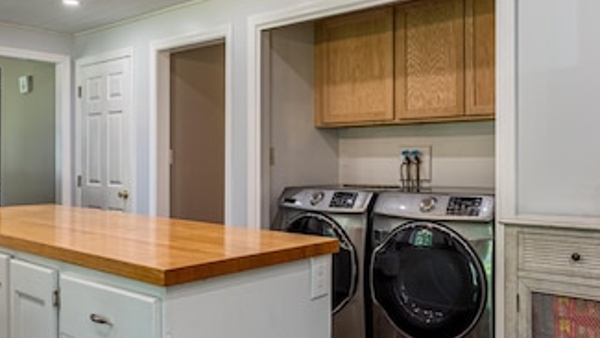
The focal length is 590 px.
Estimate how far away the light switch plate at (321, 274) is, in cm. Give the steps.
Opposite edges: (320, 256), (321, 298)
Real span ≈ 12.4 cm
Apparent span = √((321 - 320)² + (298 - 256)²) = 42 px
Depth = focal length · real span / apparent span = 590 · 12.4 / 42 = 174.2 cm
